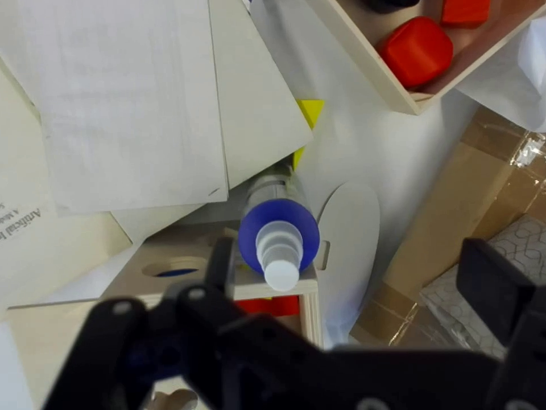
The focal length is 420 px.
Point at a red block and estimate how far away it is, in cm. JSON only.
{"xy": [415, 50], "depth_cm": 32.1}
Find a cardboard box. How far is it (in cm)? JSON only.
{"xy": [516, 172], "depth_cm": 34.7}
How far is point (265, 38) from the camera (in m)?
0.365
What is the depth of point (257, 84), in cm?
34.0
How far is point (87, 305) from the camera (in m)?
0.278
